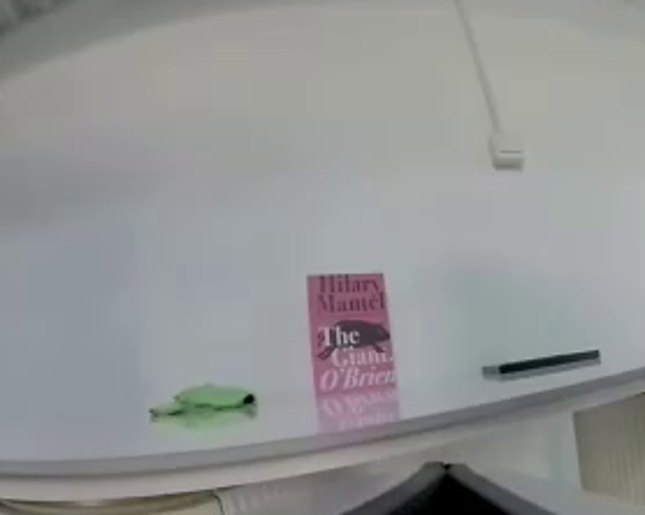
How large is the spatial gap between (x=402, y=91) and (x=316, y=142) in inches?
11.82

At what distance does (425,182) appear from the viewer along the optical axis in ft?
2.805

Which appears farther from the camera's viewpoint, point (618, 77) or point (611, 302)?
point (618, 77)

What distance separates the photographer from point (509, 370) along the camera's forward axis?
517 mm

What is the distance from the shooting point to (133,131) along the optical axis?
1067 millimetres

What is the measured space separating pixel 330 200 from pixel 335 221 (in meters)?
0.059

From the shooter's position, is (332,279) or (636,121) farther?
(636,121)

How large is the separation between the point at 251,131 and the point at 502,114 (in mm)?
714

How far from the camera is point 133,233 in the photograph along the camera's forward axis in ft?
3.081

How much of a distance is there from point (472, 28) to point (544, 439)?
51.64 inches

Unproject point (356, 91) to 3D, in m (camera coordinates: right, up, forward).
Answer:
(0.079, 0.483, 0.989)

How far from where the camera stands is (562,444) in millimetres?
596

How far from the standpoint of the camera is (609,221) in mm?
744

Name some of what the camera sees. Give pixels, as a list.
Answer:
- white table (274, 432)

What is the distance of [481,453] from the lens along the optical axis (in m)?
0.626

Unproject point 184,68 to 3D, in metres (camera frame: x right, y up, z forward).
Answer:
(-0.479, 0.616, 1.132)

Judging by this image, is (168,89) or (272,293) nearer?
(272,293)

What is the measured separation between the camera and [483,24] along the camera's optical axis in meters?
1.051
